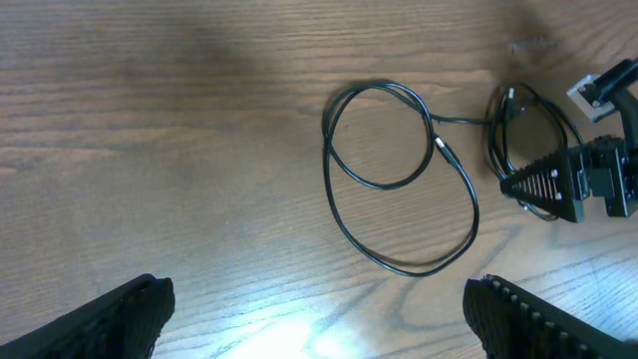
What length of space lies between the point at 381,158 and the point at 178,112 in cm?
20.7

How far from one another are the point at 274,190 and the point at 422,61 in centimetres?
23.4

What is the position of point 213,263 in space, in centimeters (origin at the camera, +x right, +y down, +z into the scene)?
(-9.6, 7.5, 29.0)

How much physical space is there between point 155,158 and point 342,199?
0.591ft

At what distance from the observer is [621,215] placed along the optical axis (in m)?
0.28

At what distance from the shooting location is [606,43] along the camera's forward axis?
0.48 meters

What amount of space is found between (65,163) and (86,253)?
3.05 inches

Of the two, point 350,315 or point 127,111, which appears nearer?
point 127,111

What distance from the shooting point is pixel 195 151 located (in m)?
0.30

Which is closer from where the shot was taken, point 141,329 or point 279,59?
point 141,329

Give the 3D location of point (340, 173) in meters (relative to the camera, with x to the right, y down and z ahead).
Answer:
(0.020, -0.007, 0.336)

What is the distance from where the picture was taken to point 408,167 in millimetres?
360

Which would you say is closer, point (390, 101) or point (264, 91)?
point (264, 91)

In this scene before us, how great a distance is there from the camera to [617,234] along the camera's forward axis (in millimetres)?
439

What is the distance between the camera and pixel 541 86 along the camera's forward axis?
434 mm

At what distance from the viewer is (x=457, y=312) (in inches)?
13.89

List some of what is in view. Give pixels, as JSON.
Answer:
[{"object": "thin black cord", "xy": [414, 271]}]

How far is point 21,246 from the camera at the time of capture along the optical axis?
251 mm
